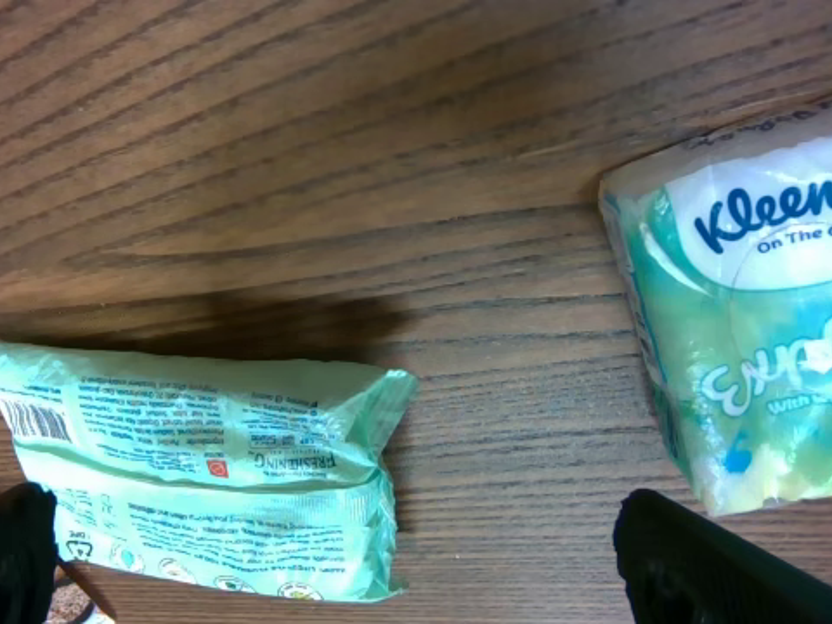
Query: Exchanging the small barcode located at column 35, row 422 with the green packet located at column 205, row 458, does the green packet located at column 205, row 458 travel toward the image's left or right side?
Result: left
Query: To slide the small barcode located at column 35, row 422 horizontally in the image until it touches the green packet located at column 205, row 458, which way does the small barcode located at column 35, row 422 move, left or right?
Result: right
